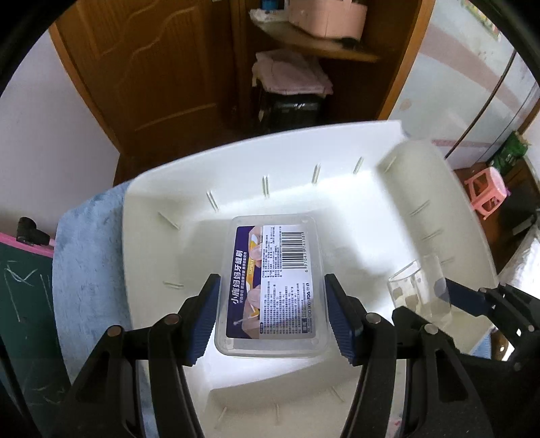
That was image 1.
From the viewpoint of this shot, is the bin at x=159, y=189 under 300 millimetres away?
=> Yes.
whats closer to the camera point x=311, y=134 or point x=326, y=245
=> Point x=311, y=134.
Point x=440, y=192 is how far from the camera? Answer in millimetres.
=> 171 millimetres.
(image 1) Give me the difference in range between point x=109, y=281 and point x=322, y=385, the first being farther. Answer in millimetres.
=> 37 millimetres.
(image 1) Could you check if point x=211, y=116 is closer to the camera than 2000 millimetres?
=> Yes.
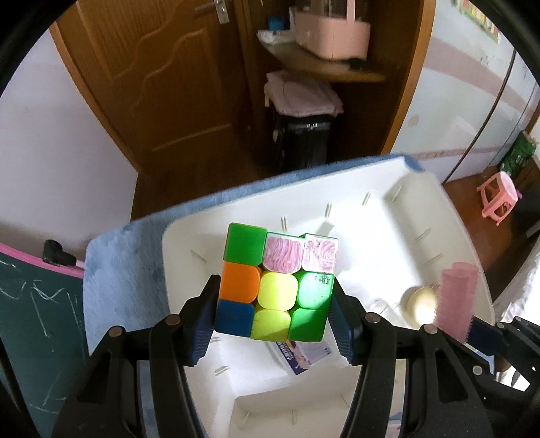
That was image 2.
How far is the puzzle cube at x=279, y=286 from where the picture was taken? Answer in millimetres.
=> 92 millimetres.
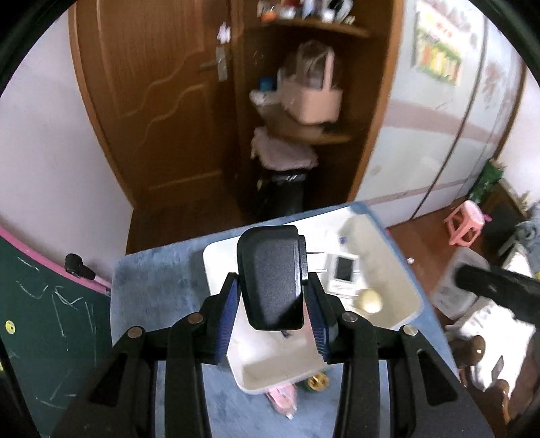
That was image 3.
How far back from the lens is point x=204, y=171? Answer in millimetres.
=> 1256 millimetres.
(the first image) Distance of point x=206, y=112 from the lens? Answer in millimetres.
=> 1014 millimetres.
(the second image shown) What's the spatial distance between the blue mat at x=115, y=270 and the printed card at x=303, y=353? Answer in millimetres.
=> 302 millimetres.
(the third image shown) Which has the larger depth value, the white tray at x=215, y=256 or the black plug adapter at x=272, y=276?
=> The white tray.
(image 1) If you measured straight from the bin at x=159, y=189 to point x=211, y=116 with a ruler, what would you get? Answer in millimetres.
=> 1100 millimetres.
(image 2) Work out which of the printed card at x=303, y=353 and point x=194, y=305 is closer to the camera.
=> Point x=194, y=305.
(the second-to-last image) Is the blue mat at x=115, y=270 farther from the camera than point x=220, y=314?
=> Yes.
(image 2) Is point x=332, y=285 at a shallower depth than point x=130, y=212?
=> Yes.
